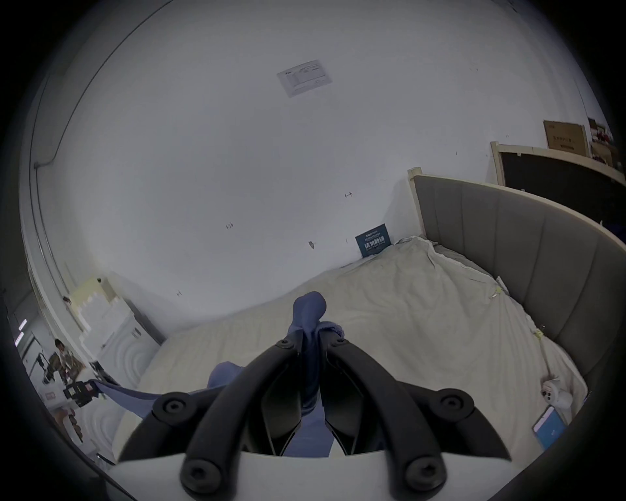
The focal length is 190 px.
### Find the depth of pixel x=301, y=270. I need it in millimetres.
about 1013 millimetres

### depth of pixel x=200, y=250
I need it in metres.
about 0.937 metres

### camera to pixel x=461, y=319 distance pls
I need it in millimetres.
about 387 millimetres

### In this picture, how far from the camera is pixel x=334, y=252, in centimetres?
about 98.4 centimetres

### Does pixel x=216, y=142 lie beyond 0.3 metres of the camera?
yep

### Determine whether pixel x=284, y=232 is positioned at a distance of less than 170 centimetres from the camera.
yep

